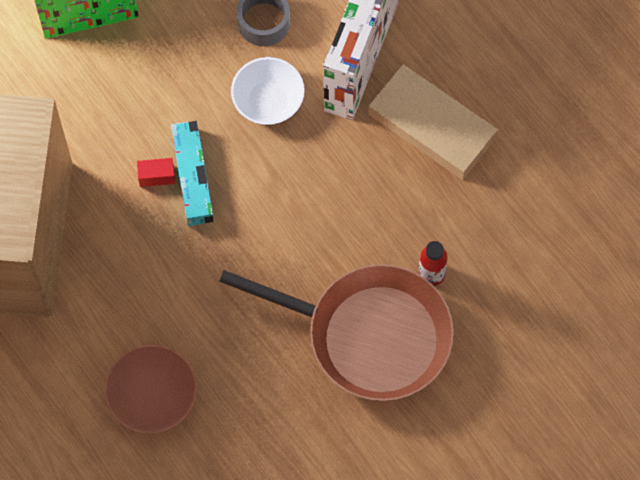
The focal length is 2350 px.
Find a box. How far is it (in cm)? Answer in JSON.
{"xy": [156, 172], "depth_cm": 404.1}
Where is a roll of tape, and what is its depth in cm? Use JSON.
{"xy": [263, 35], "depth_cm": 412.2}
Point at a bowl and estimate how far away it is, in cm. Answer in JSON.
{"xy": [267, 90], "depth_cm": 413.1}
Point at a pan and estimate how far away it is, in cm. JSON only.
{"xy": [373, 329], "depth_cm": 397.7}
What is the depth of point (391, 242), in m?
4.035
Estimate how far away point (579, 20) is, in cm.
417.8
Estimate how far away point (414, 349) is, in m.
3.964
